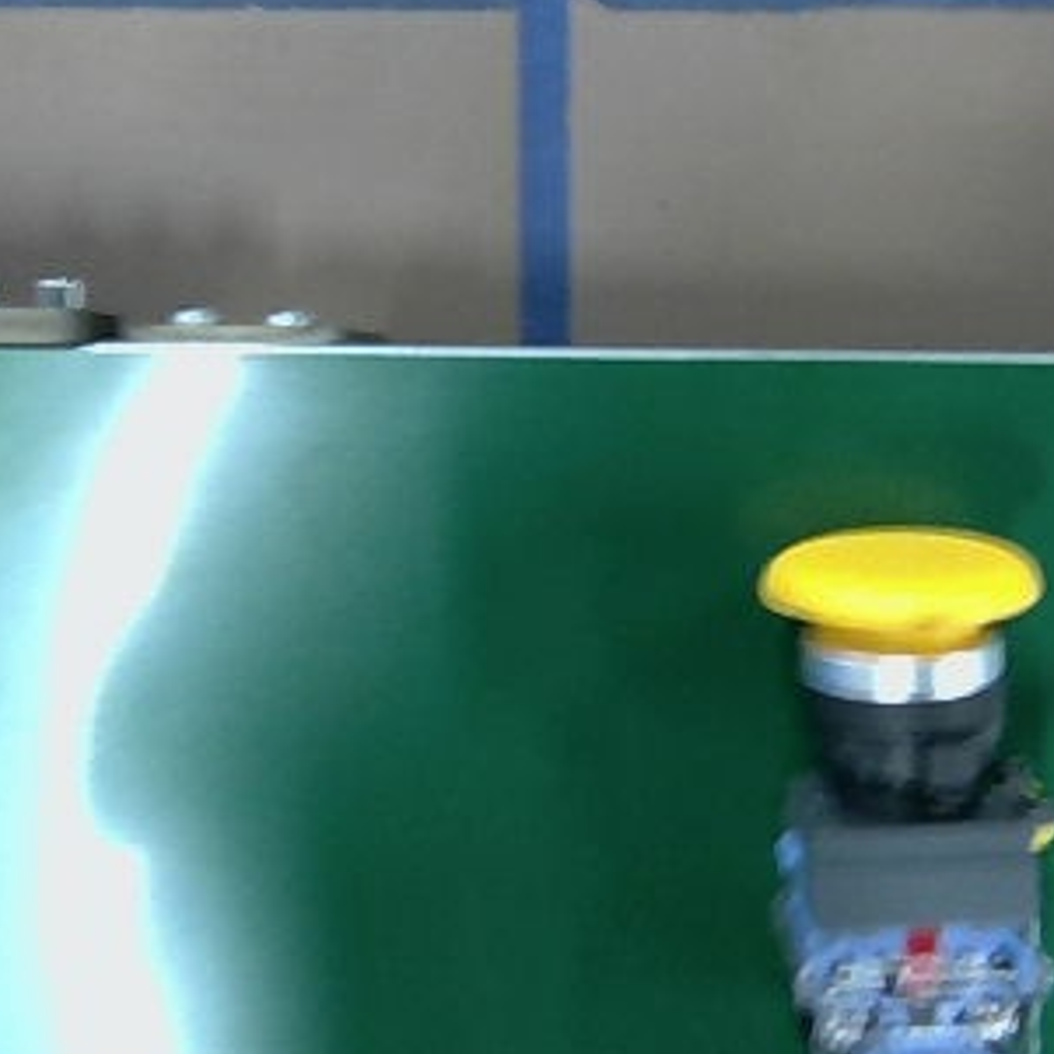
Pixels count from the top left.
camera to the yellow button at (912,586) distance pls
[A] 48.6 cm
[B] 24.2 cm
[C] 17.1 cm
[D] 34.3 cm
[B]
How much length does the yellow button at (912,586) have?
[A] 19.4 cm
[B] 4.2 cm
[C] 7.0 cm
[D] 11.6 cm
[B]
